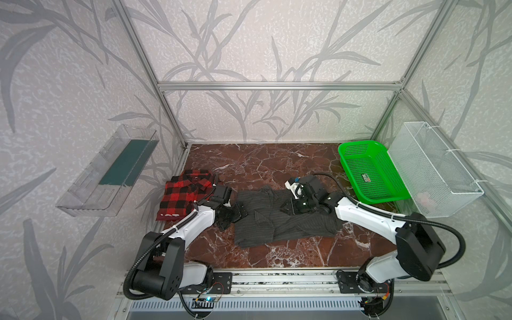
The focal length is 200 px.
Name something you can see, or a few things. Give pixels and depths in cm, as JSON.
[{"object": "aluminium horizontal frame bar", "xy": [188, 85], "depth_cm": 95.8}]
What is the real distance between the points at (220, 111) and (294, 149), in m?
0.49
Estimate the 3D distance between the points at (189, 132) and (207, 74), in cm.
41.1
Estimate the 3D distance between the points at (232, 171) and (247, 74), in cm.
51.8
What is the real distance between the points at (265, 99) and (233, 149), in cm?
35.7
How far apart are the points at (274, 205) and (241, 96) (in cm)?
59.3
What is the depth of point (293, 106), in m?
1.10
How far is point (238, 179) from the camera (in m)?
1.08
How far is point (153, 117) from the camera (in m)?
0.98
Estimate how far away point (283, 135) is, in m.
1.25
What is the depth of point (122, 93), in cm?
77.8
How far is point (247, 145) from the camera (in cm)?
124.6
